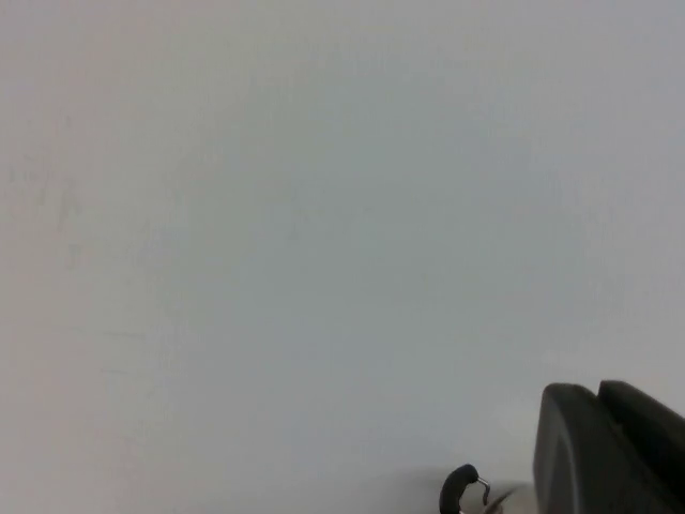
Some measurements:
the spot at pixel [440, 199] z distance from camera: 60 cm
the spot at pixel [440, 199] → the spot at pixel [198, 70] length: 24 cm
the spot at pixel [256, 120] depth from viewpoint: 58 cm
